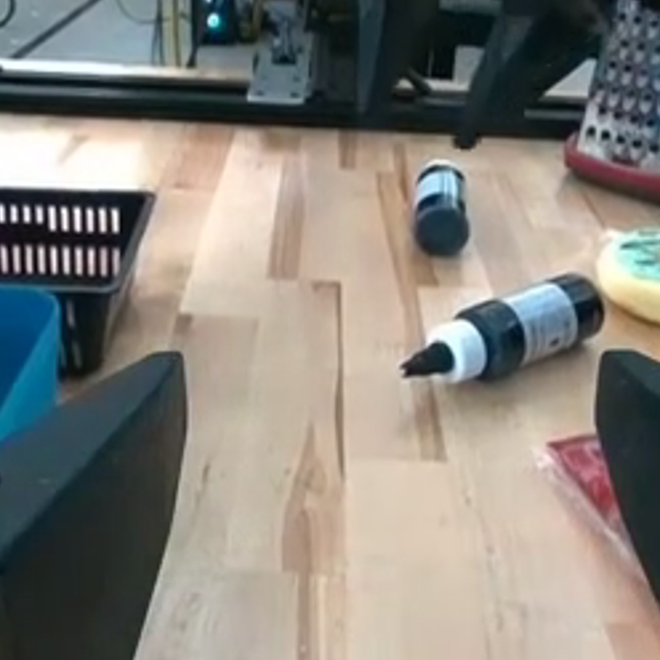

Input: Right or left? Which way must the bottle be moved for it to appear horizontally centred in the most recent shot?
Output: Left.
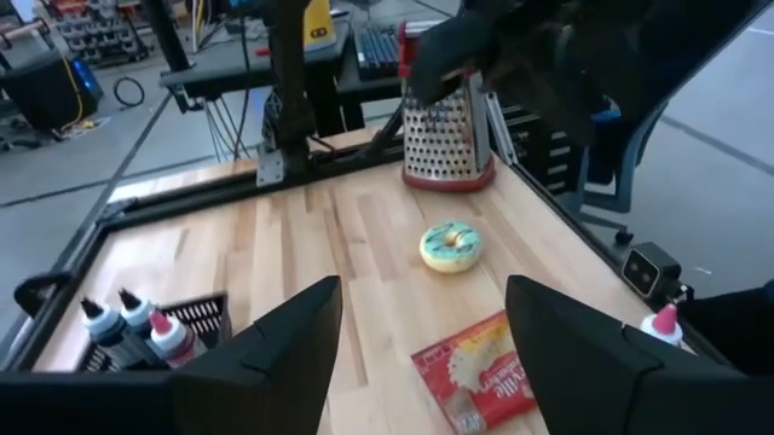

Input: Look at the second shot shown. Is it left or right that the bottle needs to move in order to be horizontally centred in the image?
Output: Right.
